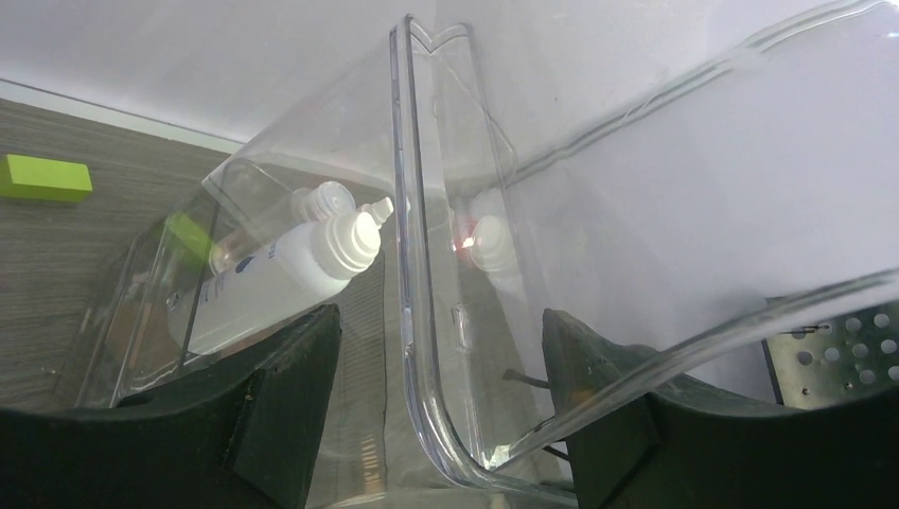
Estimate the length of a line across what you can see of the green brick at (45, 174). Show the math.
Actual size ≈ 3.1 cm
Opposite edges: (44, 200), (47, 159)
Size in the image = √((47 − 44)² + (200 − 159)²) = 41 px
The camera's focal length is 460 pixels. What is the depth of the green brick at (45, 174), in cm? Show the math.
Depth = focal length × actual size / size in the image = 460 × 3.1 / 41 = 34.8 cm
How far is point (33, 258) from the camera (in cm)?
33.8
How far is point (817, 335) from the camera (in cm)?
72.1
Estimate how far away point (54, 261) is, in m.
0.348
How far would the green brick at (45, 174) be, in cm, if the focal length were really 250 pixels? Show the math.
Depth = focal length × actual size / size in the image = 250 × 3.1 / 41 = 18.9 cm
